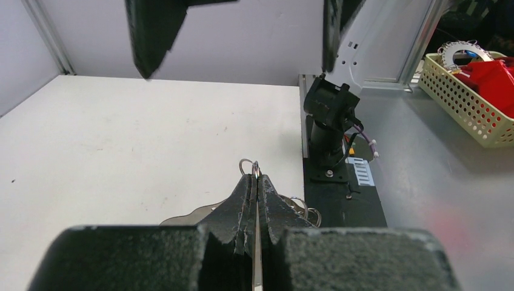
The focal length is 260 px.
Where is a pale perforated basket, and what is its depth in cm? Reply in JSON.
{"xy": [486, 123], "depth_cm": 54.7}
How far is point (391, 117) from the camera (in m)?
0.64
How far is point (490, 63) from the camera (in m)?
0.58
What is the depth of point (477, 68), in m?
0.60
